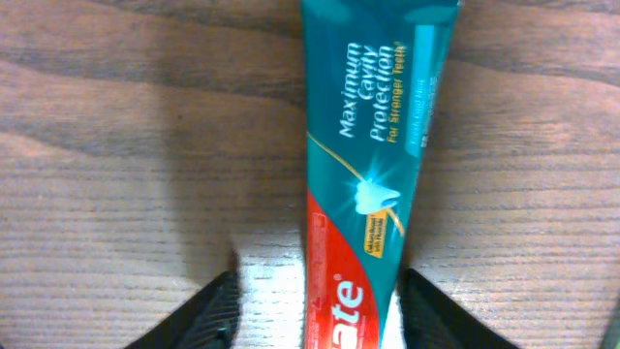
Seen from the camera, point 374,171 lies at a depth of 2.7 inches.
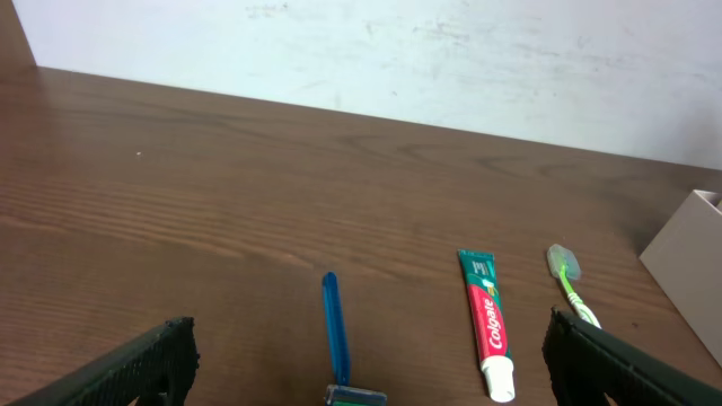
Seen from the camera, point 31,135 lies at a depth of 16.7 inches.
